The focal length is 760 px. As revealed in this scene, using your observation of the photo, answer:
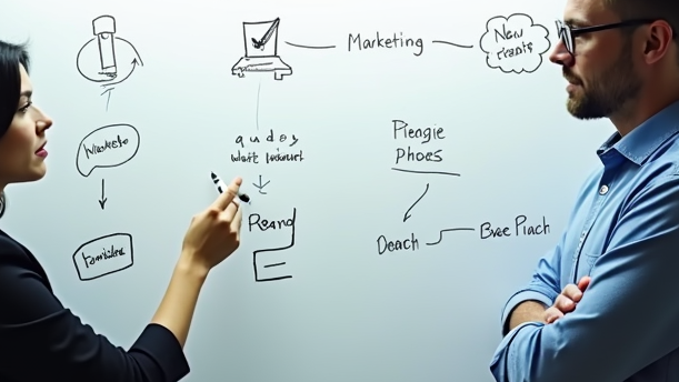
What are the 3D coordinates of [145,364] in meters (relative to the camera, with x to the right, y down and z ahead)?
(-0.33, 0.29, 1.30)

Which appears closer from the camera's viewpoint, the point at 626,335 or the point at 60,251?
the point at 626,335

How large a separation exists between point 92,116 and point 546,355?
1128 mm

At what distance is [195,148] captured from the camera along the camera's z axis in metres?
1.78

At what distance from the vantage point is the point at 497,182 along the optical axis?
183cm

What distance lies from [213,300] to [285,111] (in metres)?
0.47

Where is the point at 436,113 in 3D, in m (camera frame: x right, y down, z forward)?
(0.23, -0.18, 1.81)

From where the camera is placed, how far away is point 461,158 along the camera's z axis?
182 cm

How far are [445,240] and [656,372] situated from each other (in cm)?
61

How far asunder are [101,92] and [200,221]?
446mm

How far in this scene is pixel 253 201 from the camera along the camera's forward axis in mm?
1793

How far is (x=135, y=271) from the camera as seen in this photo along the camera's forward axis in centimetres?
180

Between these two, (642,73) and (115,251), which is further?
(115,251)

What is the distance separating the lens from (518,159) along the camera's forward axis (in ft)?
6.01

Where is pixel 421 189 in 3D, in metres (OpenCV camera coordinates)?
(0.19, -0.01, 1.82)

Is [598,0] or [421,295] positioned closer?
[598,0]

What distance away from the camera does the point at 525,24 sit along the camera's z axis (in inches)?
71.5

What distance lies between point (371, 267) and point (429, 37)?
56 centimetres

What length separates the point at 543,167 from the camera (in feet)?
6.03

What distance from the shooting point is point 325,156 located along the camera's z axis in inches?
70.7
